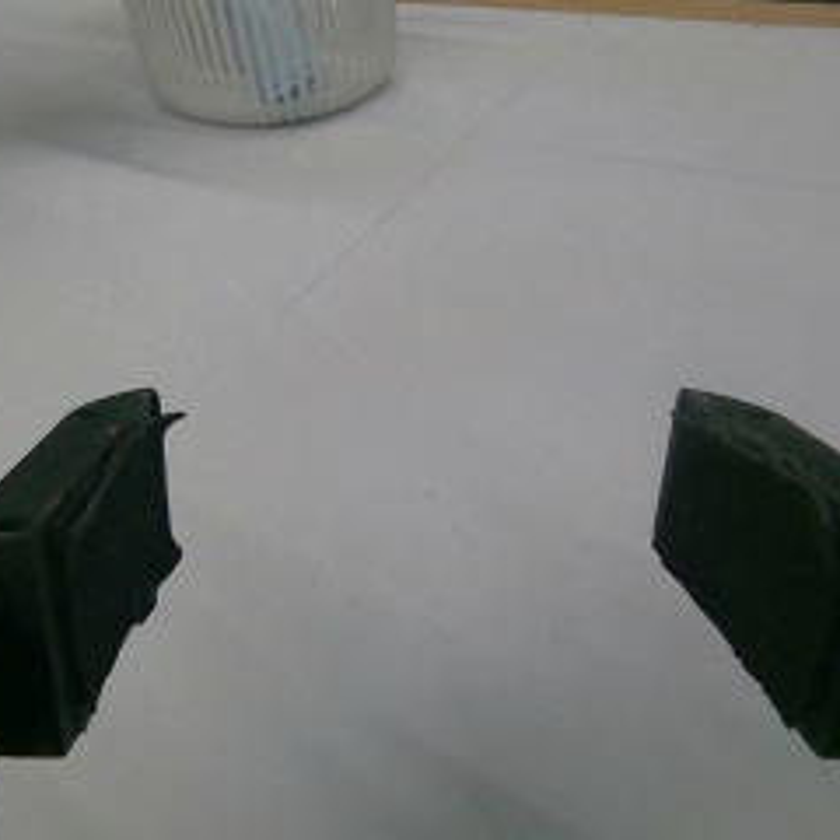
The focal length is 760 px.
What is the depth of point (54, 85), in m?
0.413
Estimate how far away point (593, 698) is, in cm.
14.3
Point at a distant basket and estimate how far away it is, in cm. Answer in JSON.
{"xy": [257, 57], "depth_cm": 31.3}
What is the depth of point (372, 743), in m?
0.142
